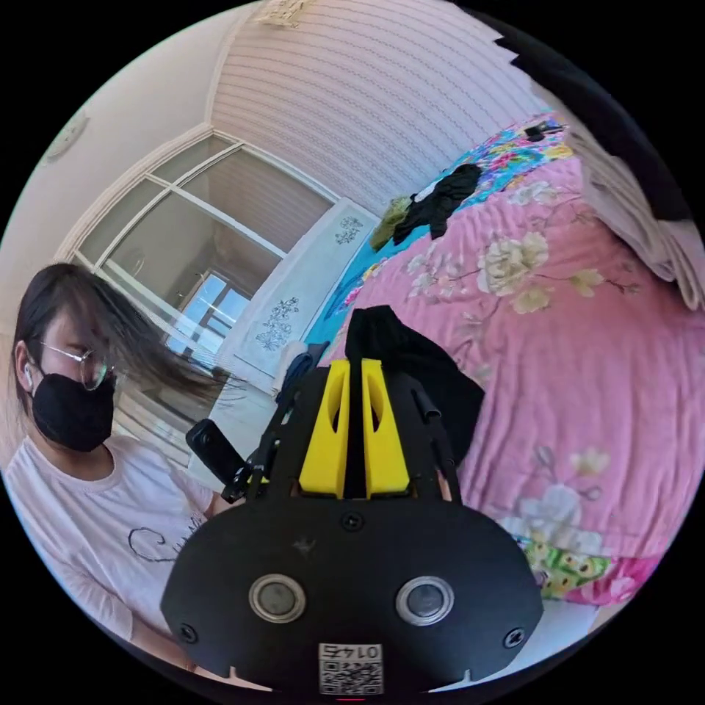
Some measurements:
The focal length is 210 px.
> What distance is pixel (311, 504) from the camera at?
approx. 48 millimetres
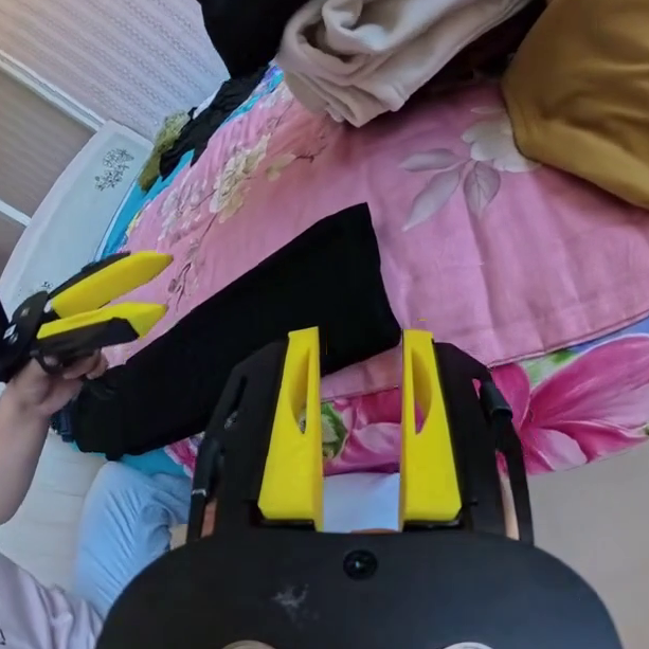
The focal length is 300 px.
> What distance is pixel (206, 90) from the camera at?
approx. 1464 millimetres
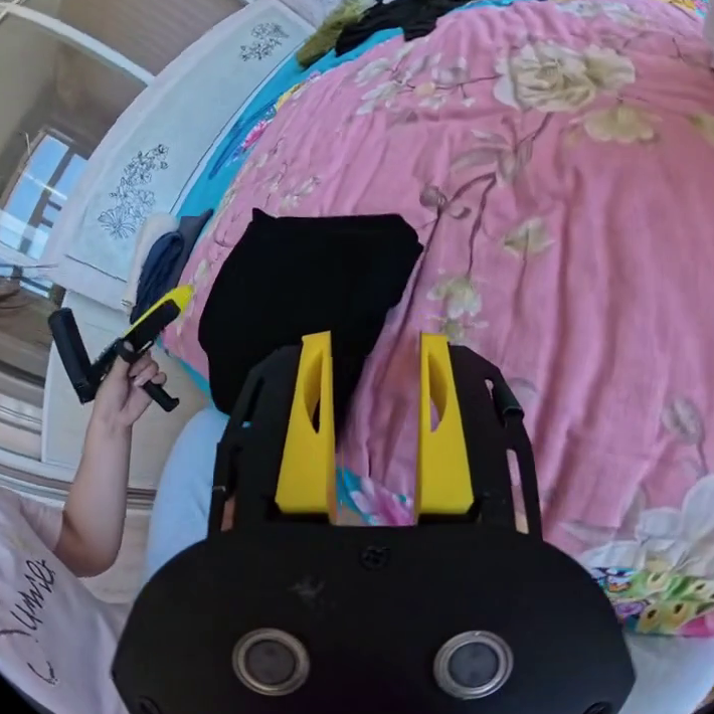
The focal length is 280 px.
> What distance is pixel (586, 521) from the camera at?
approx. 98 millimetres
